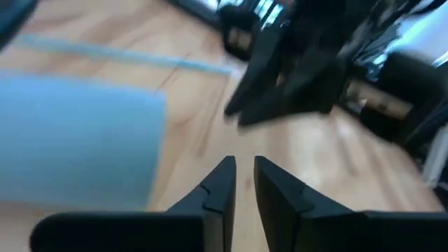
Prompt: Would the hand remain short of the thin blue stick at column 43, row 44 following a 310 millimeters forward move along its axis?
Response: no

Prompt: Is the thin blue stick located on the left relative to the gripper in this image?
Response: yes

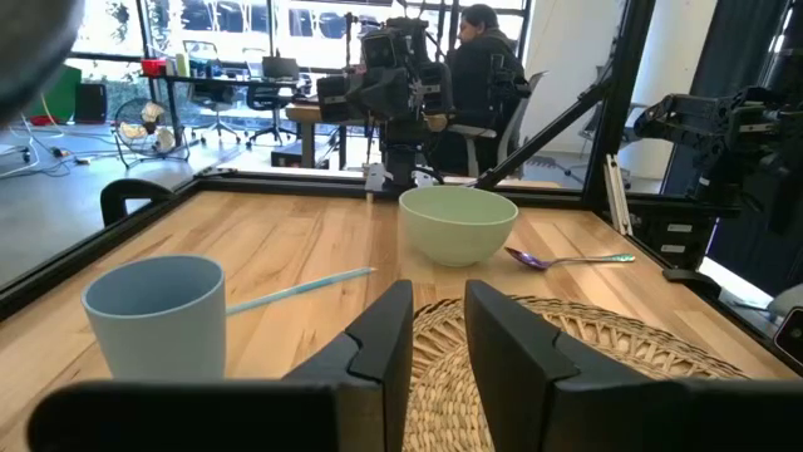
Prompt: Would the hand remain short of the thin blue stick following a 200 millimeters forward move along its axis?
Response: yes

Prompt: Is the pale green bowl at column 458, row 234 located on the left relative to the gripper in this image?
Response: no

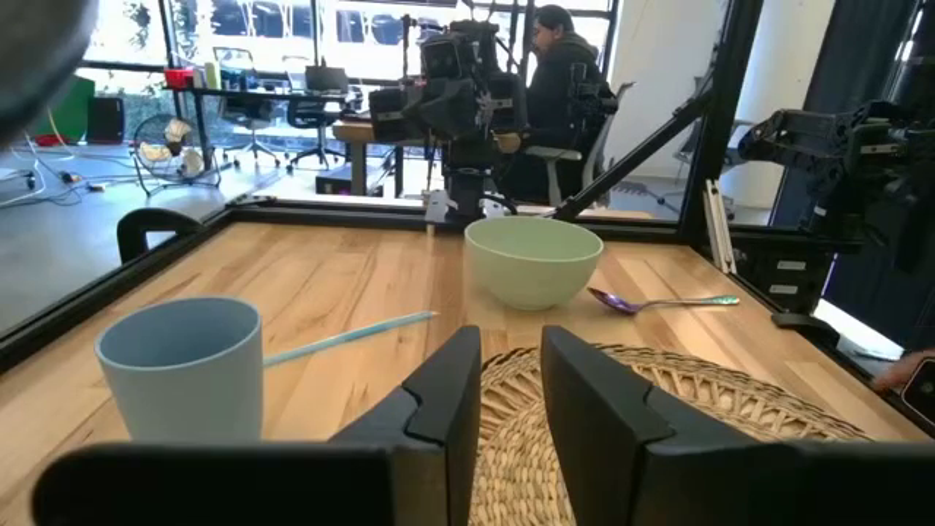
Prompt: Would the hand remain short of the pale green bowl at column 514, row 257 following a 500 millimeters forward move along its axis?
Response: no

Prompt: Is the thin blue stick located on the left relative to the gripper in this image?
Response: yes

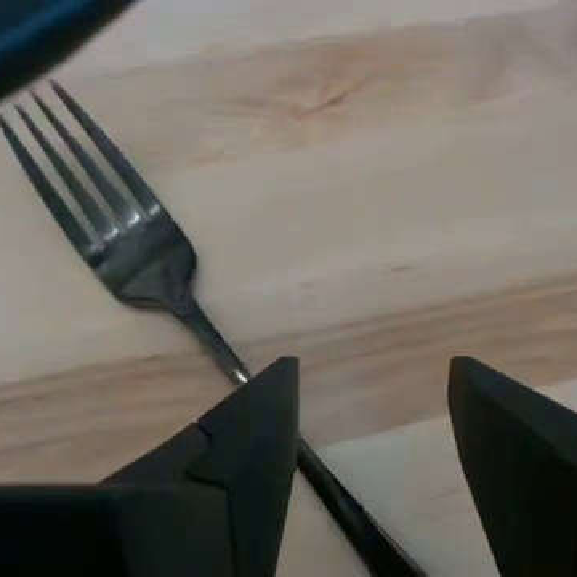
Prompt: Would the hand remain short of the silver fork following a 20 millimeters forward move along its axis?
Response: yes

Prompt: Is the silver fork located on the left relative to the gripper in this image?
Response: yes

